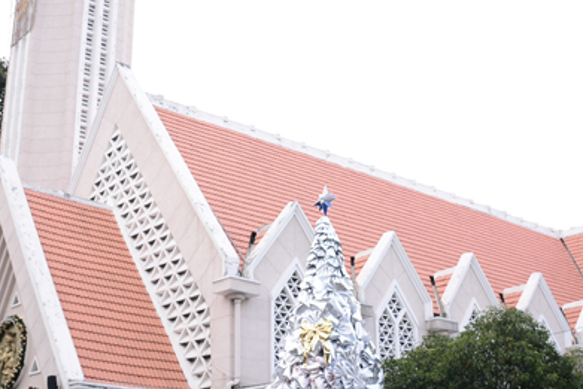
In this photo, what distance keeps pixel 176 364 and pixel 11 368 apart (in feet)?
11.5

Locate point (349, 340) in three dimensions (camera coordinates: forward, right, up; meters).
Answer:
(15.56, 0.96, -2.43)

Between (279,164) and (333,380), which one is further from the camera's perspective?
(279,164)

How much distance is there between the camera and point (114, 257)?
22095mm

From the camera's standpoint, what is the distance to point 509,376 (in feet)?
57.9

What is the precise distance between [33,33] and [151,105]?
12.2 metres

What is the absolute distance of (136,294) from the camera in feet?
70.2

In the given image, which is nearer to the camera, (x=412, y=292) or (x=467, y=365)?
(x=467, y=365)

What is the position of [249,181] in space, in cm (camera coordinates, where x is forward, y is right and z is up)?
(2445, -110, 35)

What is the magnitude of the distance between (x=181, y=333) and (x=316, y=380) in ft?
20.6

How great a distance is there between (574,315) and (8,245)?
16589 mm

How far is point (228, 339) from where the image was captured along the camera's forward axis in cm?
1953

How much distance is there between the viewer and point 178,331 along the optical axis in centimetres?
2077

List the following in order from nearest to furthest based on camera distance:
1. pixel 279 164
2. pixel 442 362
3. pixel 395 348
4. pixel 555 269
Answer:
pixel 442 362, pixel 395 348, pixel 279 164, pixel 555 269

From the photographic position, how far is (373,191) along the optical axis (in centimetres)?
2876

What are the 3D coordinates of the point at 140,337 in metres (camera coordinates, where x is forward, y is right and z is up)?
(20.07, -3.27, -3.11)

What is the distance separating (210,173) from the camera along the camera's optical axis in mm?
23497

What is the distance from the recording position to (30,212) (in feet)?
69.5

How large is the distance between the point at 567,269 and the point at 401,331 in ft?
41.0

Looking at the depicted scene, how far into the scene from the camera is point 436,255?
27427 mm

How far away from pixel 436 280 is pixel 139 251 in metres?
8.15

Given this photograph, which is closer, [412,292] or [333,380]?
[333,380]

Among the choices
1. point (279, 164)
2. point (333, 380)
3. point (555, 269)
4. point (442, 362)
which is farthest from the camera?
point (555, 269)
